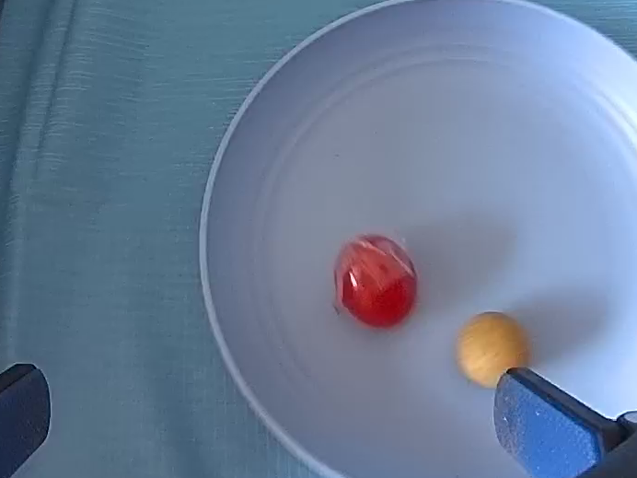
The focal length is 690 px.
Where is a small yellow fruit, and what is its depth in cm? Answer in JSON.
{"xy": [492, 342], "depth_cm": 23.0}
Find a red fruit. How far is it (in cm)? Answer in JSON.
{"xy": [376, 275], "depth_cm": 23.2}
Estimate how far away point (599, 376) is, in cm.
22.8
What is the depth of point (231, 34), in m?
0.293
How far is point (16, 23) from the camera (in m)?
0.310
